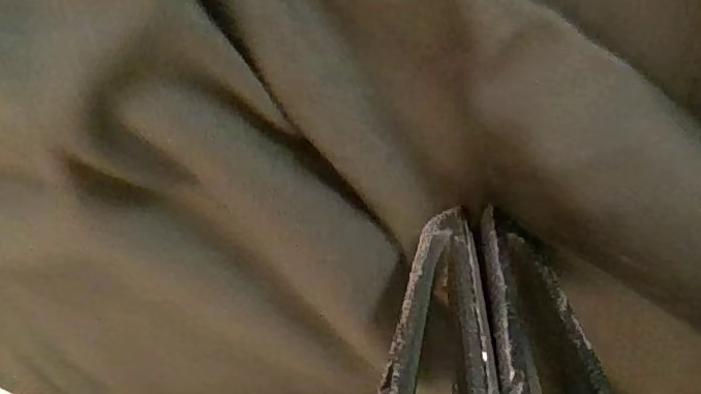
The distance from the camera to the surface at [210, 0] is 140 mm.
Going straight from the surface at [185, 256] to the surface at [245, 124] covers 33 mm.
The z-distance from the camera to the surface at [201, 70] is 143 mm.
